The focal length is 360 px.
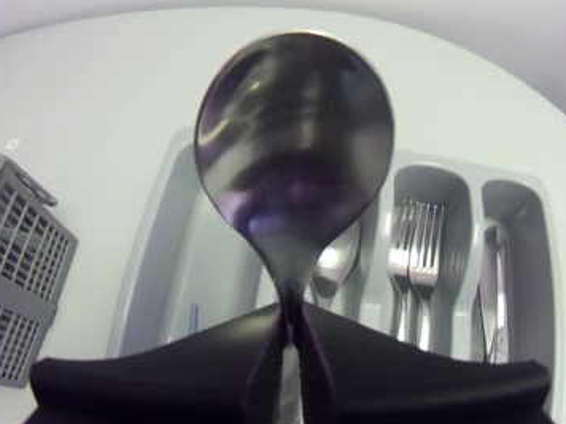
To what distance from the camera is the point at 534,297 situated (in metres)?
0.21

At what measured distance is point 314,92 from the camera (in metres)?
0.08

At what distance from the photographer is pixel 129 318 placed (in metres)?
0.20

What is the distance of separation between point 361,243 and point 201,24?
1.181ft

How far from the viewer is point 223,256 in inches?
10.47

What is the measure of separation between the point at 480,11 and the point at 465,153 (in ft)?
0.84

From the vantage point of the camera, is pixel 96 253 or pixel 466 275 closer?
pixel 466 275

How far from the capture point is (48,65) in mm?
409

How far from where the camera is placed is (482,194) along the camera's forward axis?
23.5cm

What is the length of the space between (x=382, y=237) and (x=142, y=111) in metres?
0.27

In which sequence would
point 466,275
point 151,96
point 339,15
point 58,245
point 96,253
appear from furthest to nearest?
point 339,15
point 151,96
point 96,253
point 58,245
point 466,275

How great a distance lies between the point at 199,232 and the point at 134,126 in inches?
5.80

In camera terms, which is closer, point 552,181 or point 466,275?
point 466,275

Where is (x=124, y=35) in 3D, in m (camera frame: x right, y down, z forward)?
(-0.220, -0.243, 0.424)

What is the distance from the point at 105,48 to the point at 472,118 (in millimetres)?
463

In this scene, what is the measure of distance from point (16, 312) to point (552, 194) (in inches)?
18.72

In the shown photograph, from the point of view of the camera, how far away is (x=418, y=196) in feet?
0.83

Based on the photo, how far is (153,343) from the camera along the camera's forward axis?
0.22 meters

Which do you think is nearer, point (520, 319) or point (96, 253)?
point (520, 319)

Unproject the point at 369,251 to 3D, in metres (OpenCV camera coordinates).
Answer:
(0.055, 0.025, 0.226)

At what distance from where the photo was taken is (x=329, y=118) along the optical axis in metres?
0.08

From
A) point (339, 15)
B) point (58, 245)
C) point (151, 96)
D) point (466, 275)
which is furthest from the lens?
point (339, 15)

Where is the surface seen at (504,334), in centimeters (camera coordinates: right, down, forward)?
(16.5, 9.2, 22.3)
